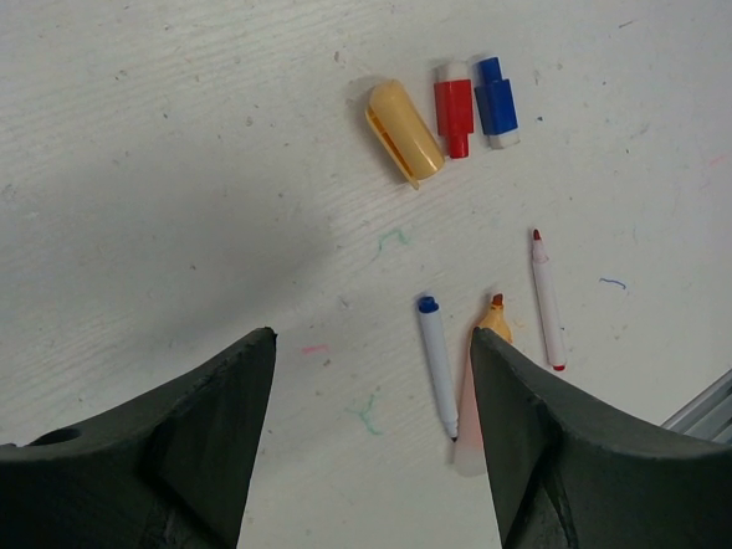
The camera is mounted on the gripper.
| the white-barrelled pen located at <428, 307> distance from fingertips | 8.8 centimeters |
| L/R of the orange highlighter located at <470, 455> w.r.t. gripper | Right |
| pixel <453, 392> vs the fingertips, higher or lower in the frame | Lower |
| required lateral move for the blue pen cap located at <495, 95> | Right |
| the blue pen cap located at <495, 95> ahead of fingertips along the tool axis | 11.6 centimeters |
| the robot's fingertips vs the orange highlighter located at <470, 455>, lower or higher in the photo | Higher |
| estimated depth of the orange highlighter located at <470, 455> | 26.2 centimeters |
